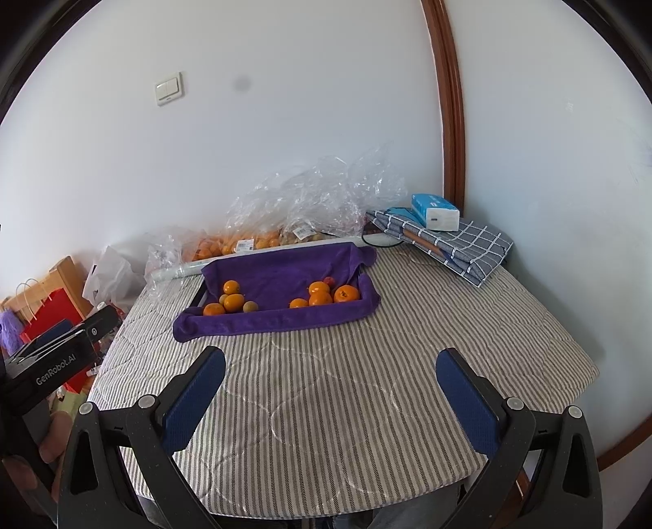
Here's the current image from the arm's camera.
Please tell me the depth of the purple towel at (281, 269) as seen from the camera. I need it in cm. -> Roughly 54.5 cm from the viewpoint.
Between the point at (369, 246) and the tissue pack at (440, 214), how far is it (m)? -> My estimate is 0.192 m.
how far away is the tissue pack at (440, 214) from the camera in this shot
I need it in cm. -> Approximately 53.9 cm.
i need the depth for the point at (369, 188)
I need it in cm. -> Estimated at 49.6 cm.
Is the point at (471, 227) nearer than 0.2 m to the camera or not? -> no
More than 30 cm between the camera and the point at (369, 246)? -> yes
